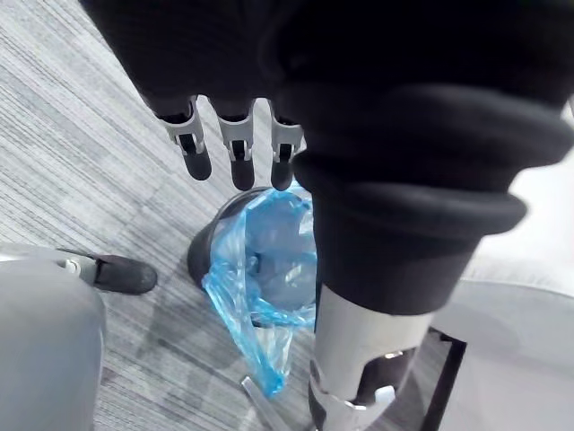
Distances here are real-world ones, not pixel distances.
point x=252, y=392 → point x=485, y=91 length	0.725 meters.
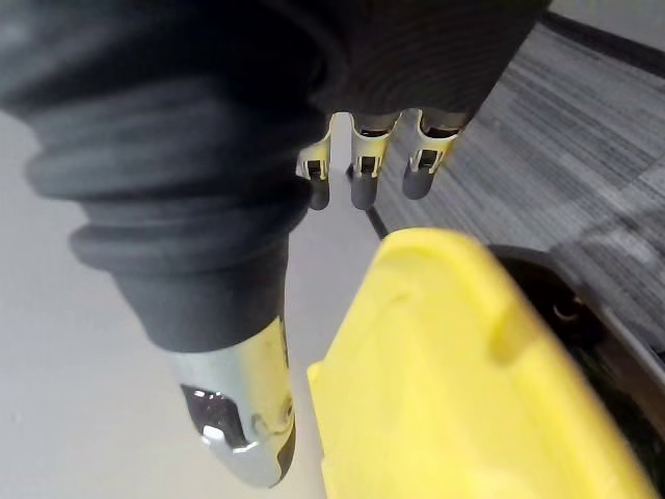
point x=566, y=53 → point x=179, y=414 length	0.832 meters.
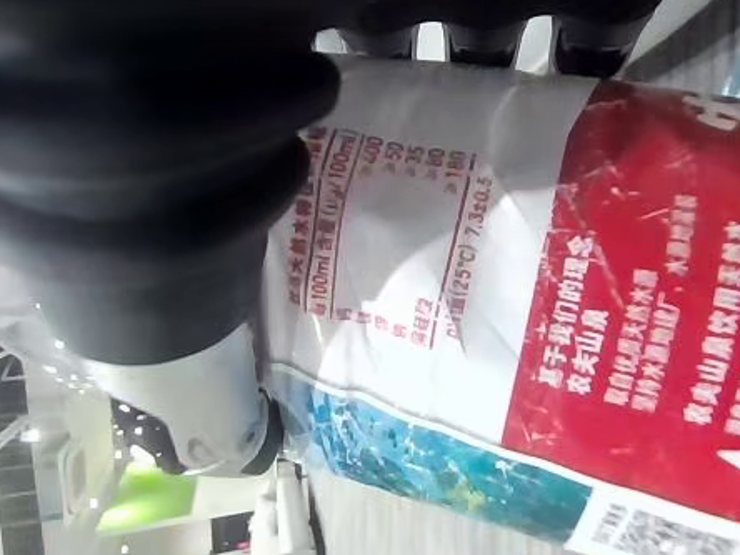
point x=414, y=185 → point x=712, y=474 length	0.059 meters.
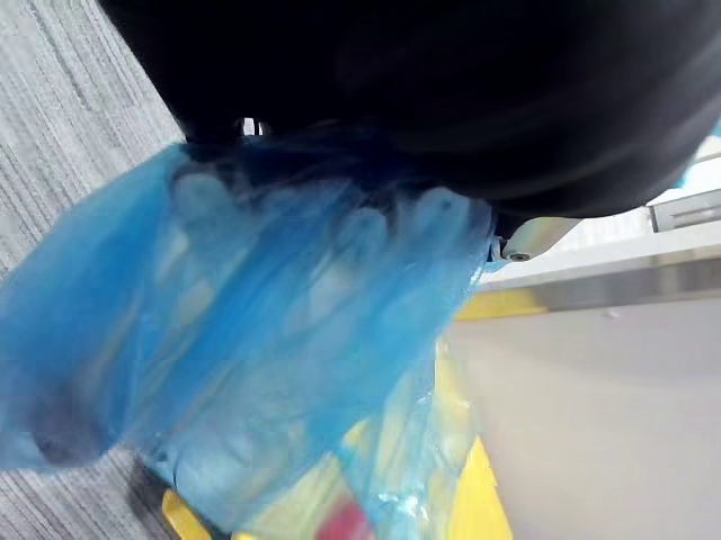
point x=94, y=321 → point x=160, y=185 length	0.037 meters.
